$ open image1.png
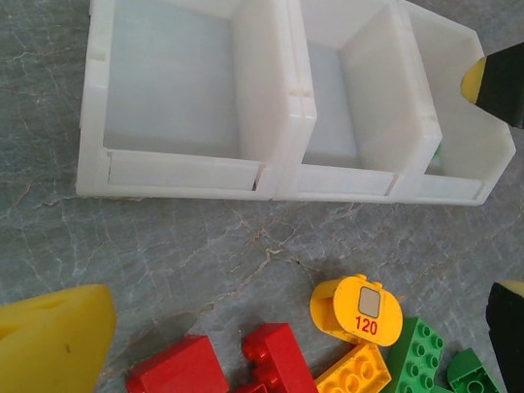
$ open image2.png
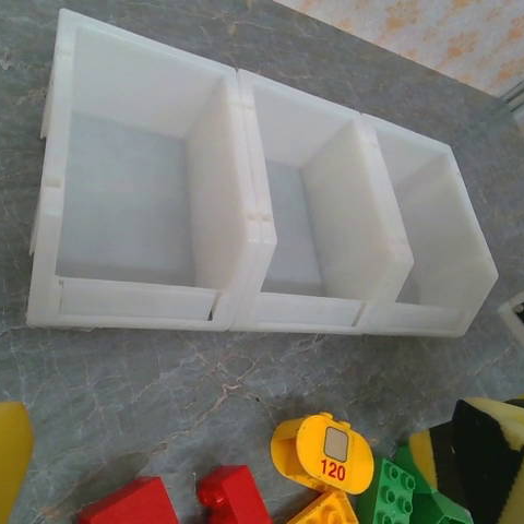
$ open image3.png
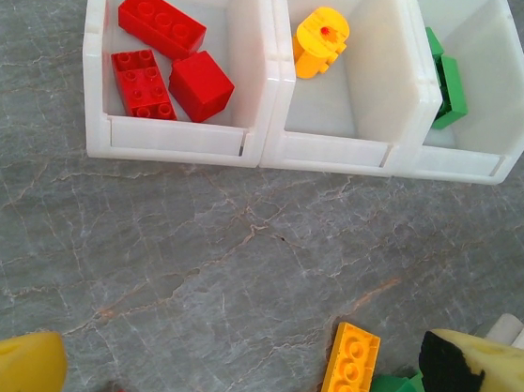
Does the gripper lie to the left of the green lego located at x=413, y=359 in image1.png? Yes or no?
Yes.
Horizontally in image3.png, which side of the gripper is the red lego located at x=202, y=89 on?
left
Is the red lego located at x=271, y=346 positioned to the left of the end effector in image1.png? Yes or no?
Yes.
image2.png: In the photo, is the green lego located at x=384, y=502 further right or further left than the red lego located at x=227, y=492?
right
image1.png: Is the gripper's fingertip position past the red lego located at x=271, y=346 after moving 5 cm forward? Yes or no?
No.
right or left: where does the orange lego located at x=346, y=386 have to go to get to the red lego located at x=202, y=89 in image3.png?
left
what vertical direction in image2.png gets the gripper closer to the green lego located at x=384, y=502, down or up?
down
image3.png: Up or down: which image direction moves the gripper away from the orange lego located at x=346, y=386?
up
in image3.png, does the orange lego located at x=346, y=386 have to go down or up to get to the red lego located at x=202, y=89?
up
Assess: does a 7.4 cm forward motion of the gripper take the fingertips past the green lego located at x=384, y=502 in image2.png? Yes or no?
No.
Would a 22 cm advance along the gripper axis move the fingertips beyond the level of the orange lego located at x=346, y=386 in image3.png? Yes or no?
Yes.
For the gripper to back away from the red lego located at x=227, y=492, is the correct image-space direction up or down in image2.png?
up
